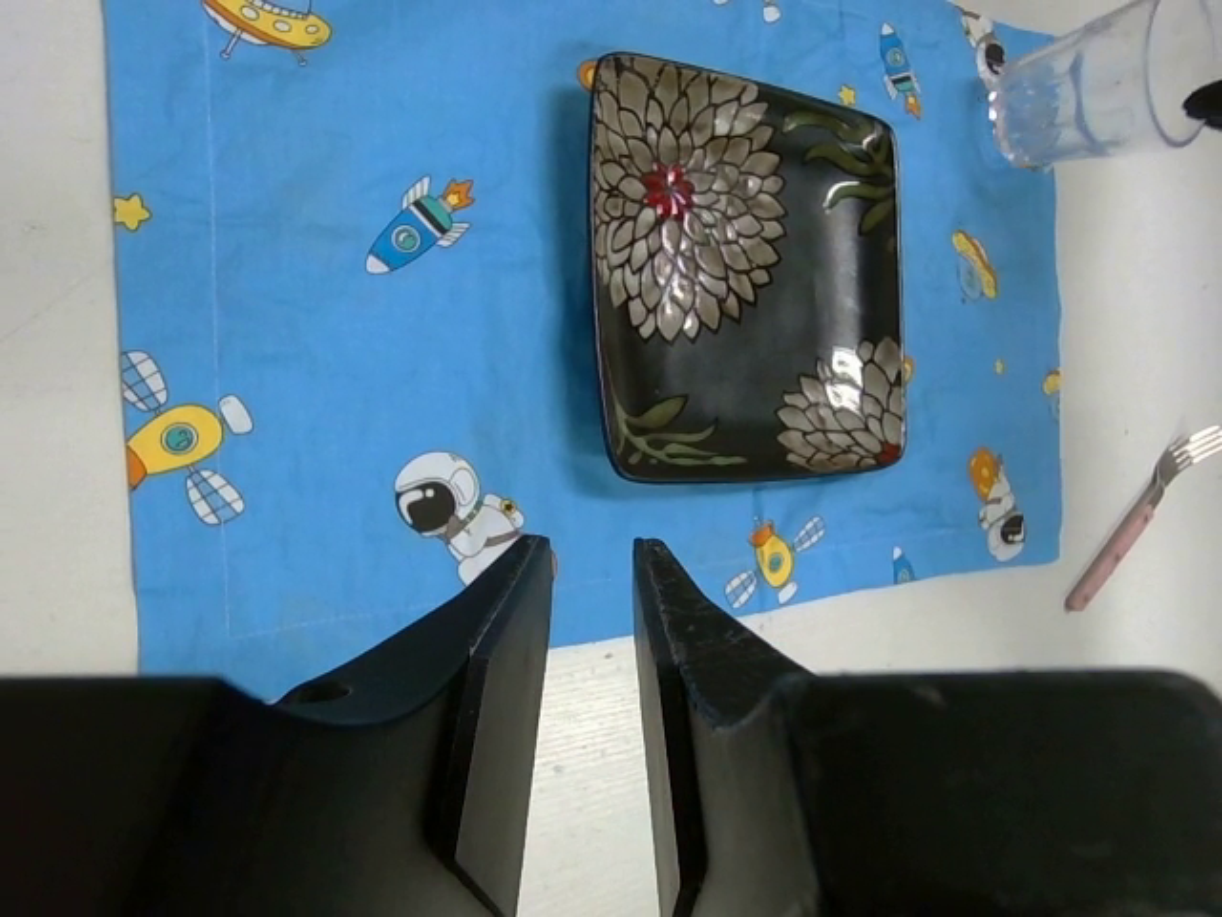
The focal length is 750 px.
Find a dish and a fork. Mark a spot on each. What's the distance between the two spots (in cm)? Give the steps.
Dish: at (745, 201), depth ~ 37.7 cm
Fork: at (1190, 449), depth ~ 61.4 cm
Offset across the image ~ 42.9 cm
Depth offset = 61.4 - 37.7 = 23.7 cm
Distance = sqrt(offset across the image**2 + depth offset**2) = sqrt(42.9**2 + 23.7**2) = 49.0 cm
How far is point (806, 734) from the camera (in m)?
0.033
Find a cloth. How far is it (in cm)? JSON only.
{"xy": [358, 409], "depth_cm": 29.6}
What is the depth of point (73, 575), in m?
0.253
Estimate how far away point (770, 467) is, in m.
0.370
